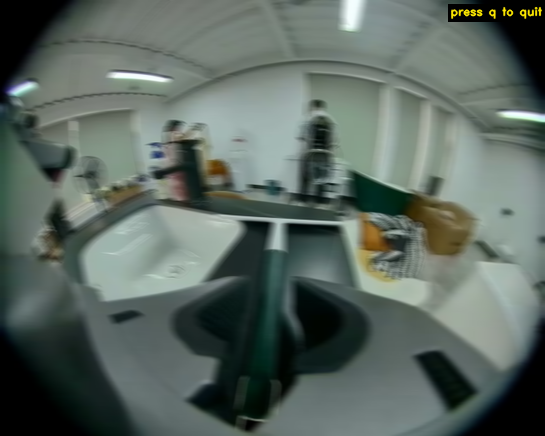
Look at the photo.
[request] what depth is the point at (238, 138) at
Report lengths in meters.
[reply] Measured from the camera, the point at (238, 138) is 2.27 meters away.
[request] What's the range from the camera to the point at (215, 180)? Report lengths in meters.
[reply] The depth of the point at (215, 180) is 2.30 meters.
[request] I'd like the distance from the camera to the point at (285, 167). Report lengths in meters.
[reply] Seen from the camera, the point at (285, 167) lies at a depth of 2.13 meters.
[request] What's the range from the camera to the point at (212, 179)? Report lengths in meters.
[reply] The camera's distance to the point at (212, 179) comes out to 2.27 meters.
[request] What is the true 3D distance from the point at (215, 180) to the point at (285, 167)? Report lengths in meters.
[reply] The point at (215, 180) and the point at (285, 167) are 1.35 meters apart.
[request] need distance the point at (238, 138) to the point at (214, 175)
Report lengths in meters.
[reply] The point at (214, 175) lies at a distance from the point at (238, 138) of about 0.89 meters.
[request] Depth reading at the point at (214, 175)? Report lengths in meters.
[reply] Relative to the camera, the point at (214, 175) sits at a depth of 2.39 meters.
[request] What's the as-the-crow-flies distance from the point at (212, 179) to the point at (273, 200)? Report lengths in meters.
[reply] Straight-line distance, the point at (212, 179) to the point at (273, 200): 1.24 meters.
